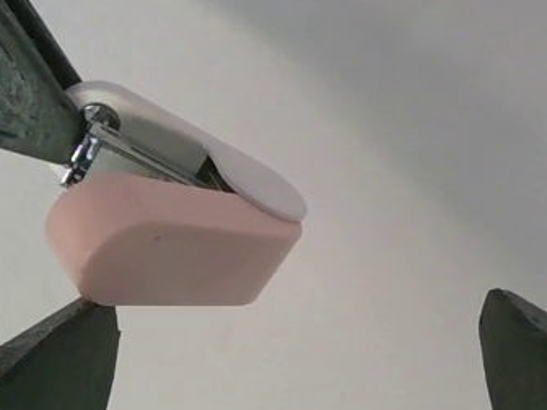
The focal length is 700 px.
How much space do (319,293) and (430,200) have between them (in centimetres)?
5.7

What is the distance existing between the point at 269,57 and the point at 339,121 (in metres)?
0.041

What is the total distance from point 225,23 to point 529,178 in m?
0.142

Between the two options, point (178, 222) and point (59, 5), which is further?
point (59, 5)

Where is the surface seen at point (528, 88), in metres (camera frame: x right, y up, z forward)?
(0.102, 0.047, 0.277)

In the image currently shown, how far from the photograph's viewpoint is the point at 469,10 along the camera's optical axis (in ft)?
0.943

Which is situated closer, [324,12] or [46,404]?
[46,404]

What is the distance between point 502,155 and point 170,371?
0.156m

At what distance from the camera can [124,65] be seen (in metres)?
0.304

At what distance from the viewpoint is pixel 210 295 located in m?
0.165

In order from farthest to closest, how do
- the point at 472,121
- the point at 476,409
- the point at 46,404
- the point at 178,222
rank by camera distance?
1. the point at 472,121
2. the point at 476,409
3. the point at 178,222
4. the point at 46,404

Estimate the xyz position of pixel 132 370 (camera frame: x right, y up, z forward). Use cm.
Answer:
(-5.5, -6.5, 27.8)

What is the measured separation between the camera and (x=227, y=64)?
0.977 feet

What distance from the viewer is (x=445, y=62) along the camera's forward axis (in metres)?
0.285

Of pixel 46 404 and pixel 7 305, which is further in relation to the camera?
pixel 7 305

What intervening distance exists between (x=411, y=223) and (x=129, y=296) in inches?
5.96

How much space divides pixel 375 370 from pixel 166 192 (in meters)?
0.146

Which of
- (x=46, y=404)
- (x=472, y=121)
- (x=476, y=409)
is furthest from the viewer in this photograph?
(x=472, y=121)

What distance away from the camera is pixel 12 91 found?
0.160 meters

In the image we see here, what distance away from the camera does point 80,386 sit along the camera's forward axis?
12.4cm

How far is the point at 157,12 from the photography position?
307mm

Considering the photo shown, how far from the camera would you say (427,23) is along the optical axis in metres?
0.289

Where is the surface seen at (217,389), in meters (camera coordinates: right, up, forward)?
(-0.022, -0.072, 0.271)
